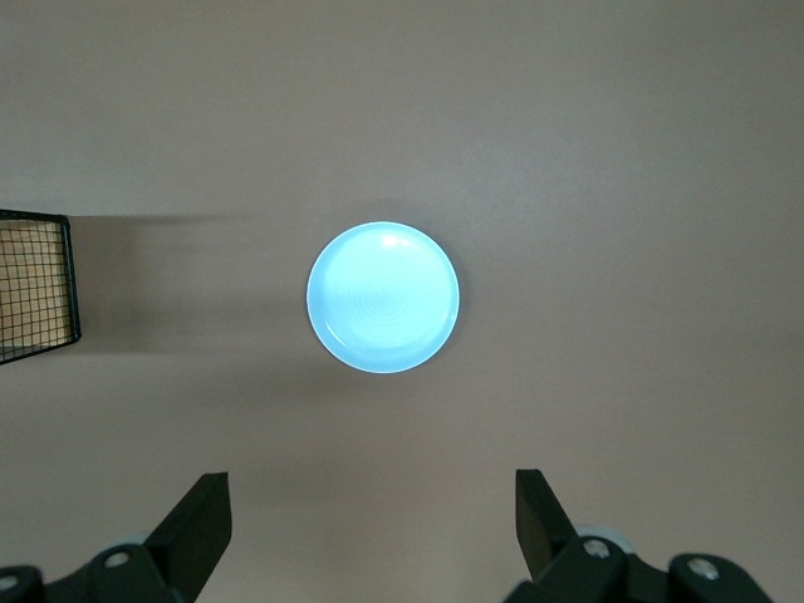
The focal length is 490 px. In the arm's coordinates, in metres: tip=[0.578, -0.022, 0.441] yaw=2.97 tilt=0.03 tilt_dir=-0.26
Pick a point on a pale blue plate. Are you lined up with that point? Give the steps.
Pale blue plate: at (383, 300)
Going straight down, the gripper lands at: (402, 311)
Error right in the picture ≈ -0.023 m
Error up in the picture ≈ 0.013 m
Picture right, in the arm's axes = (cos(yaw), sin(yaw)) = (cos(2.97), sin(2.97)) = (-0.985, 0.171)
Picture up, in the arm's axes = (-sin(yaw), cos(yaw)) = (-0.171, -0.985)
Move = error right × picture right + error up × picture up = -0.023 × (-0.985, 0.171) + 0.013 × (-0.171, -0.985) = (0.020, -0.017) m
Goal = tip + move = (0.578, -0.022) + (0.020, -0.017) = (0.598, -0.039) m
Length of the move = √(0.020² + (-0.017)²) = 0.026 m
Lined up (within 0.02 m)? 0.026 ≥ 0.02, so no
